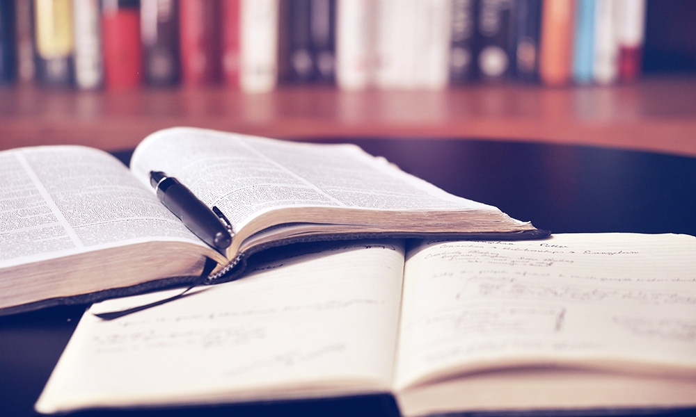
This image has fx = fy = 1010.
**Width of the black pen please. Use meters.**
0.014 meters.

